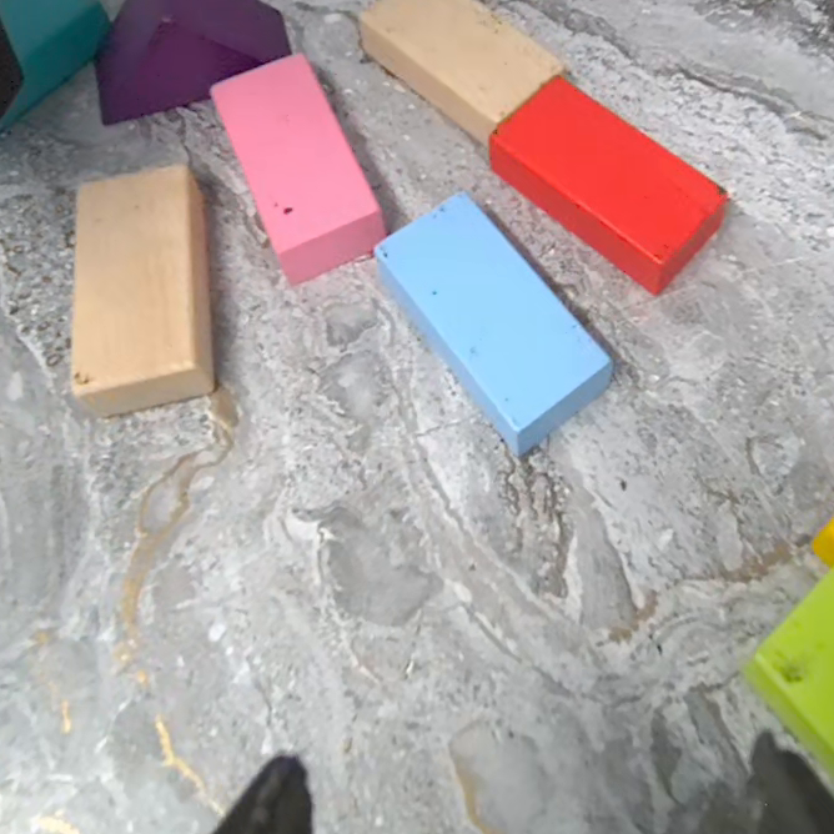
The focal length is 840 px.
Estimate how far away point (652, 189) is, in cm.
22.0
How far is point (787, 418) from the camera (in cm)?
20.5
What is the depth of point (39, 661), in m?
0.18
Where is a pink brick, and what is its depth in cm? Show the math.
Position in the image: (295, 165)
Endpoints: (249, 188), (350, 147)
Span in pixels = √((350 − 249)² + (188 − 147)²) = 109 px
Physical span ≈ 2.8 cm
Distance from the camera = focal length × physical span ÷ span in pixels = 840 × 2.8 ÷ 109 = 21.6 cm
